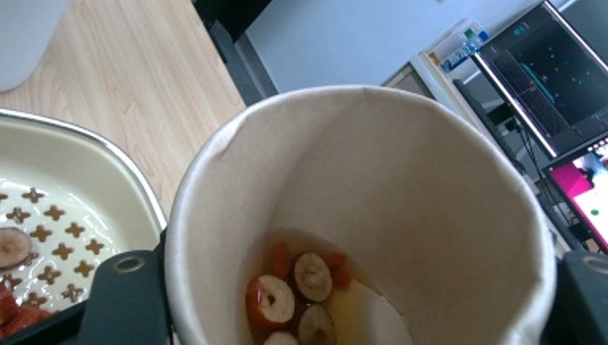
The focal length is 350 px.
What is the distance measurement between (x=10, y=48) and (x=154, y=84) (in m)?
0.161

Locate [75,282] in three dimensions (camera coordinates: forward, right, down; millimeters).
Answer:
(144, -95, 46)

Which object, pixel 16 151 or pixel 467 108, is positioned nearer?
pixel 16 151

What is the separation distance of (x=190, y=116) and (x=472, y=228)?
0.377 meters

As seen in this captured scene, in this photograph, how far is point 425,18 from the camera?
1295 mm

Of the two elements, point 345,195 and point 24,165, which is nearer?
point 345,195

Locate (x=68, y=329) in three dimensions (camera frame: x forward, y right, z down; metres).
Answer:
(0.064, -0.043, 0.029)

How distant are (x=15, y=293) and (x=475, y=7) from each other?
1.448 meters

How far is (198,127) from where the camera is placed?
1.336ft

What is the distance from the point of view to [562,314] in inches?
2.32

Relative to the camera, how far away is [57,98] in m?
0.302

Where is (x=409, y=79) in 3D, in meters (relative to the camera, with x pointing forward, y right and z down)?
(1.371, 0.423, -0.372)

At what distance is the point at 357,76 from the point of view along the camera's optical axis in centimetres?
147.6

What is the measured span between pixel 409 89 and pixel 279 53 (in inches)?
26.62

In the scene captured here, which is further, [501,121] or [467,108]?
[501,121]

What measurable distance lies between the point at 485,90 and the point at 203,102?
165.7cm

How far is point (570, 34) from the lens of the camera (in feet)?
4.652

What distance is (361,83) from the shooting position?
146.9cm

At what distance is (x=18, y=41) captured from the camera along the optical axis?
9.38 inches

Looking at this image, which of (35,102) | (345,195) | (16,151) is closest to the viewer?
(345,195)

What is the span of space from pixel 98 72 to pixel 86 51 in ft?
0.086

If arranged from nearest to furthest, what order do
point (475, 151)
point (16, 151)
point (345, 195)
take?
1. point (475, 151)
2. point (345, 195)
3. point (16, 151)

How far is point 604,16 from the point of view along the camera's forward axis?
1521 millimetres
